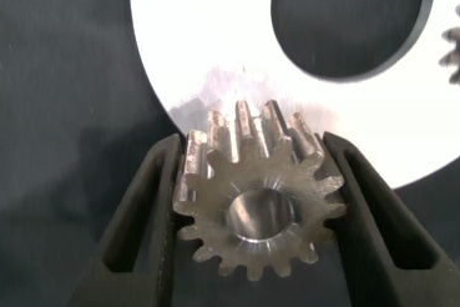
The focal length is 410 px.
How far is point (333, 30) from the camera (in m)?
0.131
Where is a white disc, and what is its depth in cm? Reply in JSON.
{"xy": [220, 34], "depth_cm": 13.0}
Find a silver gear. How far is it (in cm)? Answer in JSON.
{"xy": [258, 206], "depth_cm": 9.9}
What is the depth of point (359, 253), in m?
0.088
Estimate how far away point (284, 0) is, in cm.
12.7
